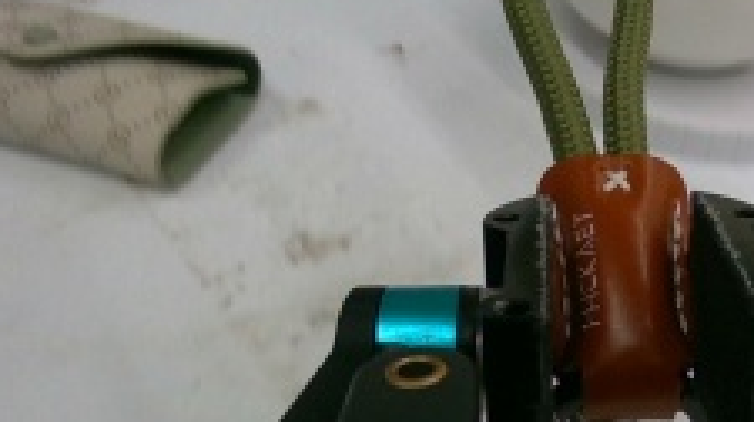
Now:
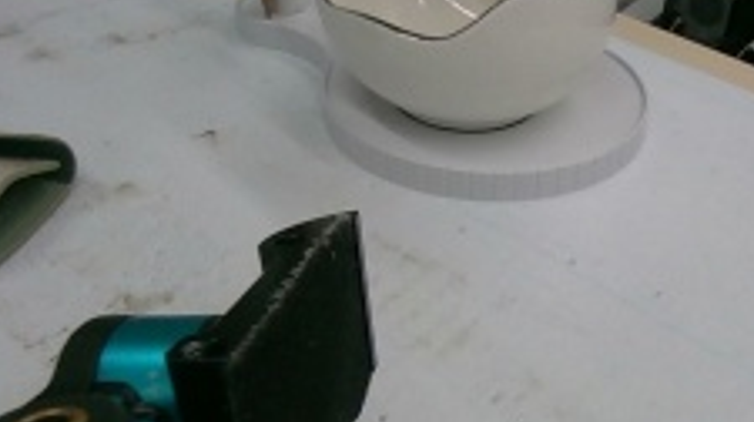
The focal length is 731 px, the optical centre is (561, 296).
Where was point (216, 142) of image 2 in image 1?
[403, 59]
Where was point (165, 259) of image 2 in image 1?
[345, 196]
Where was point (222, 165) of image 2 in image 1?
[409, 89]
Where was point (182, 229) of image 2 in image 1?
[364, 161]
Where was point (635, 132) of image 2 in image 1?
out of view
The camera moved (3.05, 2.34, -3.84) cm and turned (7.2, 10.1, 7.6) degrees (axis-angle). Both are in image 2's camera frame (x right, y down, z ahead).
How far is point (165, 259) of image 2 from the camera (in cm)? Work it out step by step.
In image 1: (345, 196)
Lens distortion: small
Corrected for the turn = (345, 196) rotated by (-7.2, -10.1, -7.6) degrees = (192, 325)
Shift in y = 325 - 259 = 66 px
Pixels from centre = 325 - 296 = 29 px
Depth = (focal length · move down - pixels from centre · move ahead) / shift = (731 · 2.34 - 29 · (-3.84)) / 66 = (1710.54 - (-111.36)) / 66 = 1821.9 / 66 = 27.6 cm
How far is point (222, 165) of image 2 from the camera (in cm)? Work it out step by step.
In image 1: (409, 89)
Lens distortion: small
Corrected for the turn = (409, 89) rotated by (-7.2, -10.1, -7.6) degrees = (253, 207)
Shift in y = 207 - 165 = 42 px
Pixels from centre = 207 - 296 = -89 px
Depth = (focal length · move down - pixels from centre · move ahead) / shift = (731 · 2.34 - (-89) · (-3.84)) / 42 = (1710.54 - 341.76) / 42 = 1368.78 / 42 = 32.6 cm
